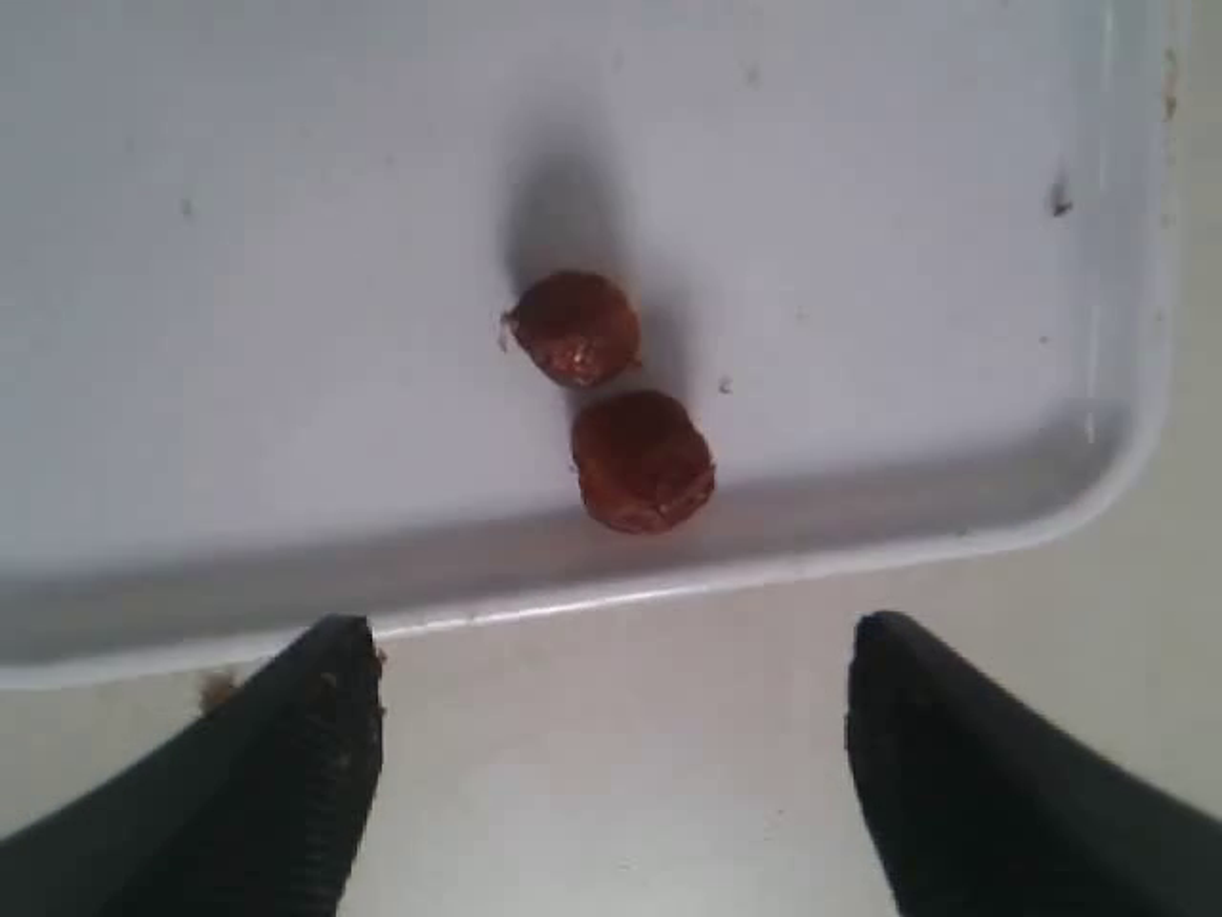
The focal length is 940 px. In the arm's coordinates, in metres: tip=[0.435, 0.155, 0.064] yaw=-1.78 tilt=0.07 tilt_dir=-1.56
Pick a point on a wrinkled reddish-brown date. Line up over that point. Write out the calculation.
Wrinkled reddish-brown date: at (642, 459)
Spot straight below the gripper: (589, 497)
Gap right in the image ≈ 0.010 m
Gap up in the image ≈ 0.008 m
Image right, in the arm's axes = (cos(yaw), sin(yaw)) = (cos(-1.78), sin(-1.78)) = (-0.208, -0.978)
Image up, in the arm's axes = (-sin(yaw), cos(yaw)) = (0.978, -0.208)
Move = gap right × image right + gap up × image up = 0.010 × (-0.208, -0.978) + 0.008 × (0.978, -0.208) = (0.006, -0.011) m
Goal = tip + move = (0.435, 0.155) + (0.006, -0.011) = (0.441, 0.144) m
Distance to move = √(0.006² + (-0.011)²) = 0.013 m
Lined up already (within 0.02 m)? 0.013 < 0.02, so yes
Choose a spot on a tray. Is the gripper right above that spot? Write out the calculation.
Tray: at (884, 220)
Spot straight below the gripper: (589, 497)
Gap right in the image ≈ 0.058 m
Gap up in the image ≈ 0.049 m
Image right, in the arm's axes = (cos(yaw), sin(yaw)) = (cos(-1.78), sin(-1.78)) = (-0.208, -0.978)
Image up, in the arm's axes = (-sin(yaw), cos(yaw)) = (0.978, -0.208)
Move = gap right × image right + gap up × image up = 0.058 × (-0.208, -0.978) + 0.049 × (0.978, -0.208) = (0.036, -0.067) m
Goal = tip + move = (0.435, 0.155) + (0.036, -0.067) = (0.471, 0.088) m
Distance to move = √(0.036² + (-0.067)²) = 0.076 m
Lined up (within 0.02 m)? 0.076 ≥ 0.02, so no
